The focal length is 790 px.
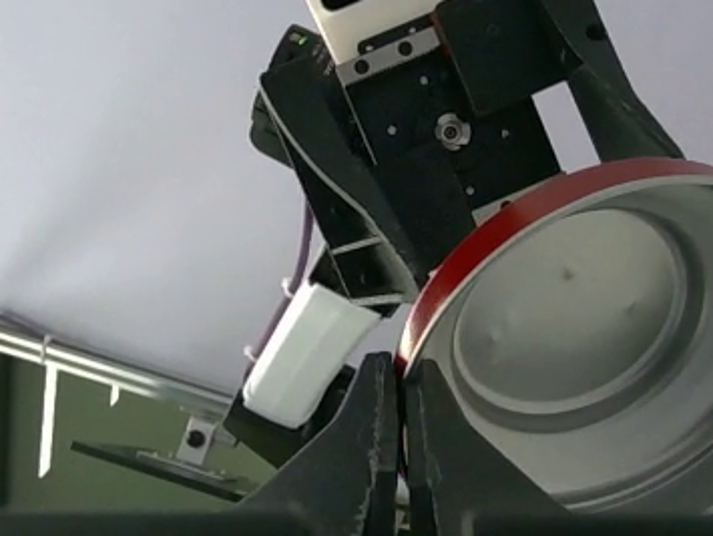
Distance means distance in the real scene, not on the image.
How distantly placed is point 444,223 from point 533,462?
17.2cm

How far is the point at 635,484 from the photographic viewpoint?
6.60 inches

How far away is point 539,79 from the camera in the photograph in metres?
0.329

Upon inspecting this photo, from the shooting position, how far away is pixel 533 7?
325 millimetres

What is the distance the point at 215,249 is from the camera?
3.200ft

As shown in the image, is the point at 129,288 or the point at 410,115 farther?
the point at 129,288

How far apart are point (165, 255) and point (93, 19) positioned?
0.287 m

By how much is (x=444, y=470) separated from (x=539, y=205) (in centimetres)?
5.4

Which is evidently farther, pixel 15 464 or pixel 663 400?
pixel 15 464

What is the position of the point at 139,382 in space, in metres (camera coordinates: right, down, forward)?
(-0.288, 0.153, 1.074)

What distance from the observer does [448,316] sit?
15.1 centimetres

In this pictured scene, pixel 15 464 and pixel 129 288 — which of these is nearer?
pixel 129 288

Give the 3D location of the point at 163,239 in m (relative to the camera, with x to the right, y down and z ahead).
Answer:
(-0.235, -0.035, 0.986)

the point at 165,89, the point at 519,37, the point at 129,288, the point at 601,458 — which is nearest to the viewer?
the point at 601,458

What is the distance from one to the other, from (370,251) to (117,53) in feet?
2.224

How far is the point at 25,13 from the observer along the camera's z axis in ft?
2.956

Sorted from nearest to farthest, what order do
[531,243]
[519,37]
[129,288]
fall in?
[531,243], [519,37], [129,288]

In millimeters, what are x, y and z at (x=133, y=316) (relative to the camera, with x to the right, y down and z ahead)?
(-288, 63, 1044)

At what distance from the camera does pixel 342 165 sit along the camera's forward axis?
0.296 m

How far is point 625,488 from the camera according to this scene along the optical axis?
0.168 m

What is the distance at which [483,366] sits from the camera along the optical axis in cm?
16.1

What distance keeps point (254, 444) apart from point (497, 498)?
0.557 metres

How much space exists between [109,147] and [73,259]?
0.169 m
